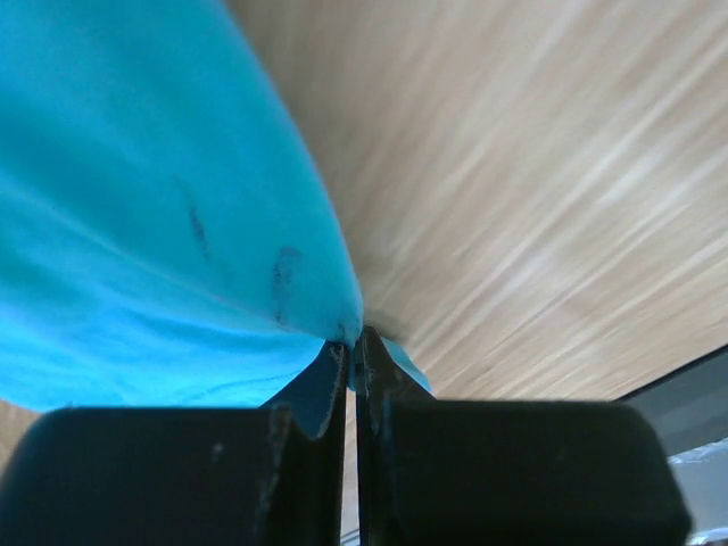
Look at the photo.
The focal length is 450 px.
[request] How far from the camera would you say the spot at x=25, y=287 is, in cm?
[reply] 12.9 centimetres
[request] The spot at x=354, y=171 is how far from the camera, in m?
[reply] 0.115 metres
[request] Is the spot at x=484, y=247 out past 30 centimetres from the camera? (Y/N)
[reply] N
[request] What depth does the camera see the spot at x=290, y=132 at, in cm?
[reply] 10.2 centimetres
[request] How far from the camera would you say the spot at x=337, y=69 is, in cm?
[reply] 9.4 centimetres
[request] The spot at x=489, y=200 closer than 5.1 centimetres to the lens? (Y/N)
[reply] N
